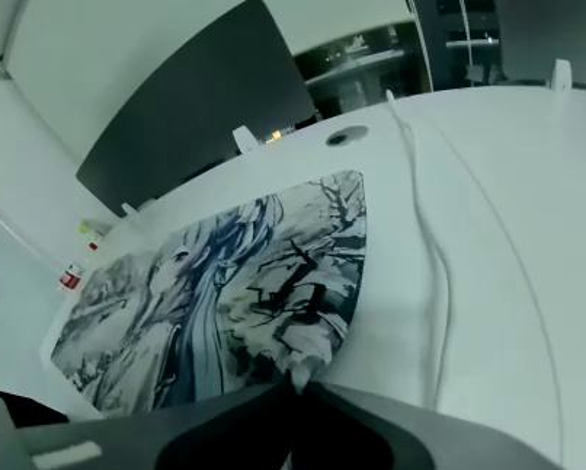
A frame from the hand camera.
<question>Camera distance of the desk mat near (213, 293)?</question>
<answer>about 200 mm</answer>
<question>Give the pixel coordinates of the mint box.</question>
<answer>No mint box in view, so I can't say.</answer>
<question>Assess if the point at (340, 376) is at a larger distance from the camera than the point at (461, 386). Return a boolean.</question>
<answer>true</answer>
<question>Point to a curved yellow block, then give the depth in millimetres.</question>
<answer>This image doesn't seem to have a curved yellow block in it.</answer>
